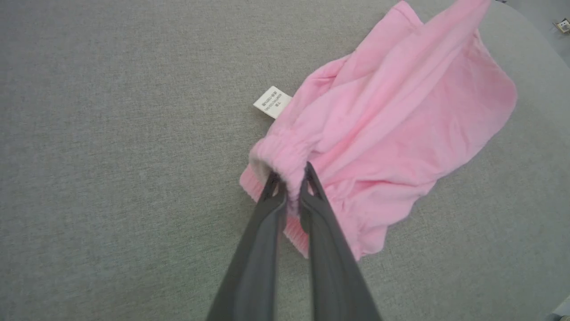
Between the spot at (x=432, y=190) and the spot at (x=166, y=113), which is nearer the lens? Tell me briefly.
Should be the spot at (x=166, y=113).
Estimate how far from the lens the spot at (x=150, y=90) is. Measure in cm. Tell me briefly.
Somewhere near 17.5 centimetres.
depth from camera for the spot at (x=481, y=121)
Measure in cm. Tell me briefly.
The spot at (x=481, y=121) sits about 21.9 centimetres away.
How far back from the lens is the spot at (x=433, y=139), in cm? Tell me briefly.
I'd say 19.6 centimetres.
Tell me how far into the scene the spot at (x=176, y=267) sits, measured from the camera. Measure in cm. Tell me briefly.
I'd estimate 13.8 centimetres.
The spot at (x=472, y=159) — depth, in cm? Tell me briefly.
About 21.9 centimetres.
